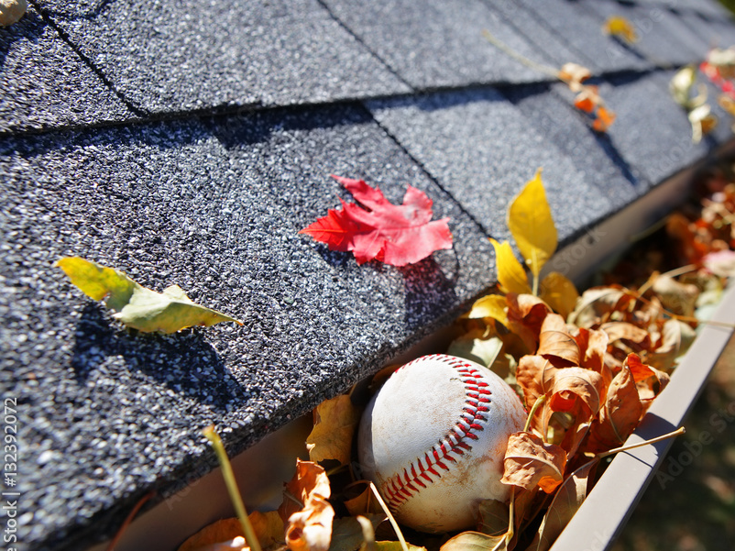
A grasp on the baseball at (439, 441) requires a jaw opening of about 0.076 m.
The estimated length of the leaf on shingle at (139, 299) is 0.072 m.
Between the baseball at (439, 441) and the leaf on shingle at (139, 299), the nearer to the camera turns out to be the leaf on shingle.
